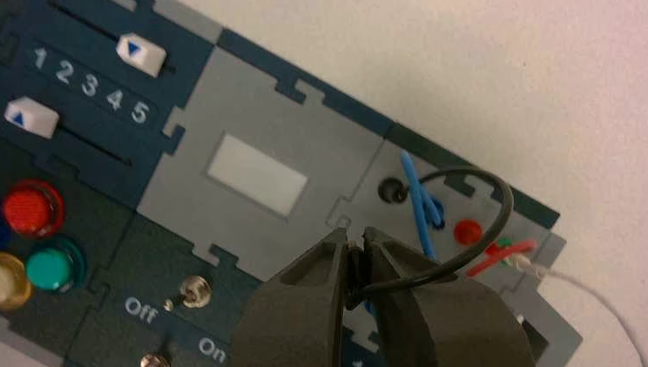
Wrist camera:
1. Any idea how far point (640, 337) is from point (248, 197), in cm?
22.1cm.
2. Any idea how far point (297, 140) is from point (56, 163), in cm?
13.3cm.
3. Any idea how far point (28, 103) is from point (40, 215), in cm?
5.9cm.
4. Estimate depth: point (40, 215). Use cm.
20.0cm.
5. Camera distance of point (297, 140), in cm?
19.2cm.
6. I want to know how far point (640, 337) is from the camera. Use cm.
19.2cm.
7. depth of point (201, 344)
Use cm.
21.0cm.
